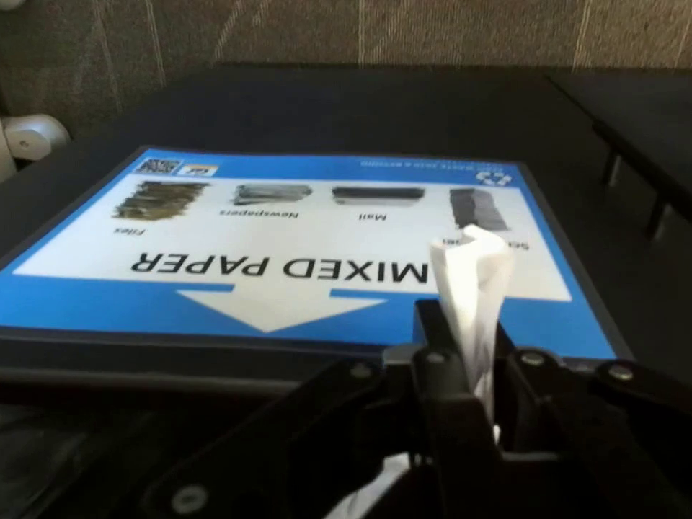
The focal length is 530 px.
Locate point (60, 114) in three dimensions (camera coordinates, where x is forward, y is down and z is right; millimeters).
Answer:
(851, -230, -453)

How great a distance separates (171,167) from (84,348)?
20.1cm

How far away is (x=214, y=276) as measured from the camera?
0.26 meters

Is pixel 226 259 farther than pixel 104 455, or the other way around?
pixel 104 455

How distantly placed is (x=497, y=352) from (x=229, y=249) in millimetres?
178

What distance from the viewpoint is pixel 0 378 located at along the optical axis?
8.12 inches

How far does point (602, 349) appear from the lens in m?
0.21

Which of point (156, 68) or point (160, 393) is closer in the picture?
point (160, 393)

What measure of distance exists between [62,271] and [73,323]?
46mm

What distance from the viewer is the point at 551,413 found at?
9.5 cm

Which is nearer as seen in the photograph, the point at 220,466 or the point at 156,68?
the point at 220,466

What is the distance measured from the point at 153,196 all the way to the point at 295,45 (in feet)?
1.63

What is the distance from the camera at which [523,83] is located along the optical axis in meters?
0.64

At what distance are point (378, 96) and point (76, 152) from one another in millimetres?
310

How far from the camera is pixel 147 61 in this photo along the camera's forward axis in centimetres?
79.2

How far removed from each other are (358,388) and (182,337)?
0.13 m

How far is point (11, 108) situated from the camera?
0.85m

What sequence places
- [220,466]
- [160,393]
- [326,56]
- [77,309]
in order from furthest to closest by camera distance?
[326,56]
[77,309]
[160,393]
[220,466]

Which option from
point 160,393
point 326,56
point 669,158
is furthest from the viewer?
point 326,56

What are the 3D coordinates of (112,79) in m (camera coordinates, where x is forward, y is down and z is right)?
(0.812, -0.273, -0.353)

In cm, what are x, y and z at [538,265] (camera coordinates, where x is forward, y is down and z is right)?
(26.5, 0.3, 9.8)

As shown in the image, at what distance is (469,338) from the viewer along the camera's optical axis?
13.7 centimetres

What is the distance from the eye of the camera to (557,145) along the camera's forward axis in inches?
17.08
